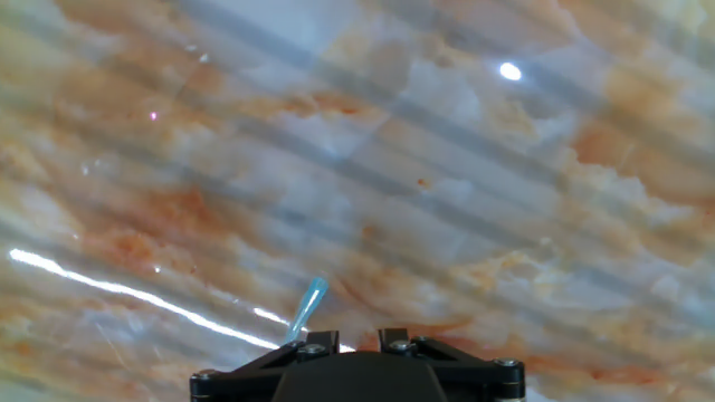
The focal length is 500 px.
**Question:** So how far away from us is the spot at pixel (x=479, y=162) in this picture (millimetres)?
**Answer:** 253

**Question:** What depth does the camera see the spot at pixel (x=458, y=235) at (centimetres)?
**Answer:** 27

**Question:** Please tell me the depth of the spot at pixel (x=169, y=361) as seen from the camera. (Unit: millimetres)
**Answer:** 332

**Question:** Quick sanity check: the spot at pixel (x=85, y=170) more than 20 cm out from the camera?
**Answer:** Yes.

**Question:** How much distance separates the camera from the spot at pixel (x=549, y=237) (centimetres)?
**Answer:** 27

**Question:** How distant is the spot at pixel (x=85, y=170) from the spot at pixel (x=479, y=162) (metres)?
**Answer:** 0.20

